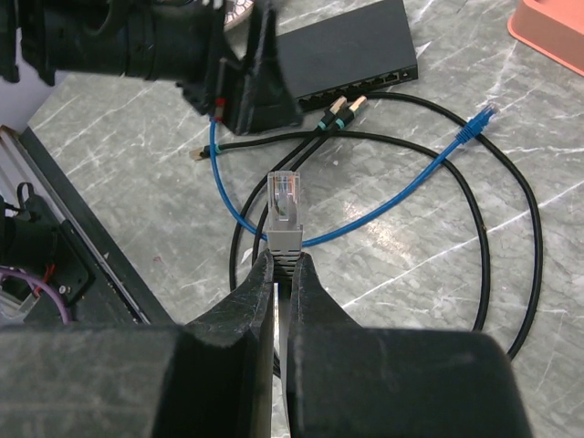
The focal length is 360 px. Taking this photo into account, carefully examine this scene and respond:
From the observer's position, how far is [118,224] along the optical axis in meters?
0.476

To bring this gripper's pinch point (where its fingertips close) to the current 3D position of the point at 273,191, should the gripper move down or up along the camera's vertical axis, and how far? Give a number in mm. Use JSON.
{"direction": "up", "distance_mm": 28}

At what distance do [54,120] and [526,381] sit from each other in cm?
72.6

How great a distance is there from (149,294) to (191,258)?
2.71 inches

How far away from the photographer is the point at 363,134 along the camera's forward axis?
38.8 cm

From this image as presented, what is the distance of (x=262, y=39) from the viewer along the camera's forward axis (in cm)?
25.9

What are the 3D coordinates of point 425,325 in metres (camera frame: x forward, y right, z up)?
(0.318, 0.113, -0.096)

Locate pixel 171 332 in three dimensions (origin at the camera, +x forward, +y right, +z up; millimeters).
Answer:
(34, -12, -11)

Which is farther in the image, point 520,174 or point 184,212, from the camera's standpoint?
point 184,212

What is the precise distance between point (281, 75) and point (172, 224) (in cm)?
24.2

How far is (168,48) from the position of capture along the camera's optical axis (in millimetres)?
261

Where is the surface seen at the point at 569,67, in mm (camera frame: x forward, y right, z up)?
(339, 259, 143)

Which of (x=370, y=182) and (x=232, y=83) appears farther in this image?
(x=370, y=182)

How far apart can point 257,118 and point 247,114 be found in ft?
0.069

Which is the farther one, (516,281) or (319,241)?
(319,241)

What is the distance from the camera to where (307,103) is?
1.352ft

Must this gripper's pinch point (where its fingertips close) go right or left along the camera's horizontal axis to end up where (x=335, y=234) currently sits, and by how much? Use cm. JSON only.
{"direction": "right", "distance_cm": 4.3}

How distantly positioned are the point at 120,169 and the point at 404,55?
1.309 feet

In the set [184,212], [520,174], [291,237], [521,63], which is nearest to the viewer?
[291,237]

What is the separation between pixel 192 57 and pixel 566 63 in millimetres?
345

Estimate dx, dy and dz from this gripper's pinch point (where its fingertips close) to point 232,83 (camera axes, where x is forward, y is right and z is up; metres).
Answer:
(0.140, -0.048, 0.126)

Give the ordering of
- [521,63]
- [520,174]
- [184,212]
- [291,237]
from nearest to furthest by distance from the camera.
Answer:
1. [291,237]
2. [520,174]
3. [521,63]
4. [184,212]

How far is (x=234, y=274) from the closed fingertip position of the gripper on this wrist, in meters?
0.258

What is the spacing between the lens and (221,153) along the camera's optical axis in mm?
451

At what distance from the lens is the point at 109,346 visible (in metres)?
0.032

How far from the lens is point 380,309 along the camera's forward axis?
1.097 feet

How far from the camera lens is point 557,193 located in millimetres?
313
